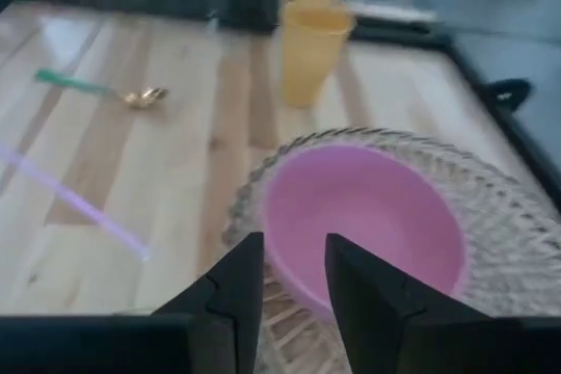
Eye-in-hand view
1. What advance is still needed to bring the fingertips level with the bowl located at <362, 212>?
177 millimeters.
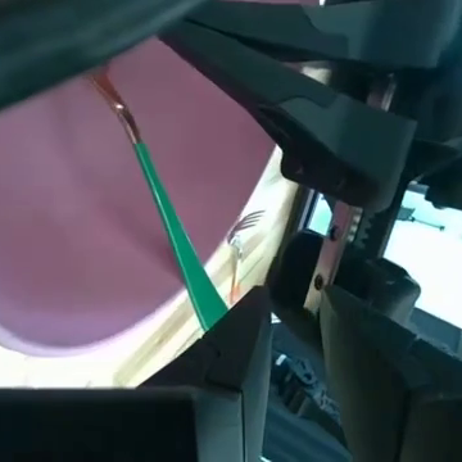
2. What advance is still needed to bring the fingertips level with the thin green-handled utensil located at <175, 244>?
52 millimeters.
